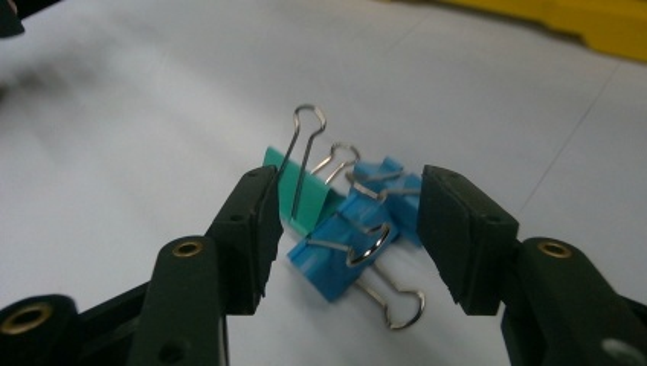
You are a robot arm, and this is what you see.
distance from camera to the green clip (inches):
5.9
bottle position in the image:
bottle not visible
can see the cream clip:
N
